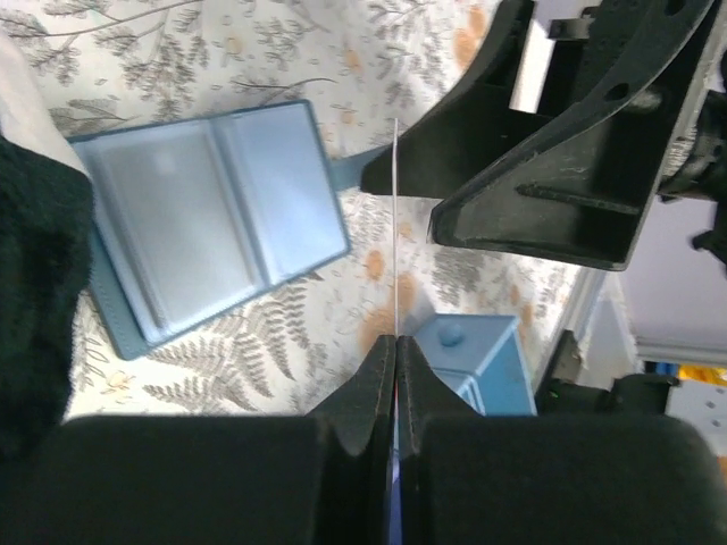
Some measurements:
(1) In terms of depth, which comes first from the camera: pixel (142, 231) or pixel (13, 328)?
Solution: Pixel (13, 328).
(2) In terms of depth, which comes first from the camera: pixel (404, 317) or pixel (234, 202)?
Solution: Pixel (234, 202).
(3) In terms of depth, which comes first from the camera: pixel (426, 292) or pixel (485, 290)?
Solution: Pixel (426, 292).
